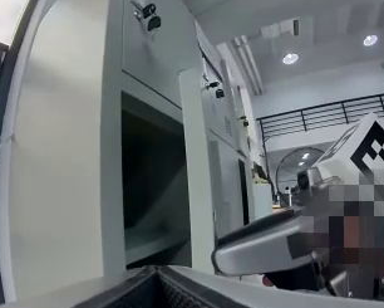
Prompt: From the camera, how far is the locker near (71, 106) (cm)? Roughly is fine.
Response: The camera is 22 cm from the locker near (71, 106).

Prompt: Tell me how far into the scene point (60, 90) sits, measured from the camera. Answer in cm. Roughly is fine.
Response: 25 cm from the camera.

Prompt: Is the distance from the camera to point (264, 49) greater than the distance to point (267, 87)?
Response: Nope

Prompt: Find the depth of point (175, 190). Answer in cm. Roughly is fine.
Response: I'd say 48 cm.

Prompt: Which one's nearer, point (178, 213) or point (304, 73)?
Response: Going with point (178, 213).

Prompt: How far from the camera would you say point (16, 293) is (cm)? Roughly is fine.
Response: Approximately 28 cm.

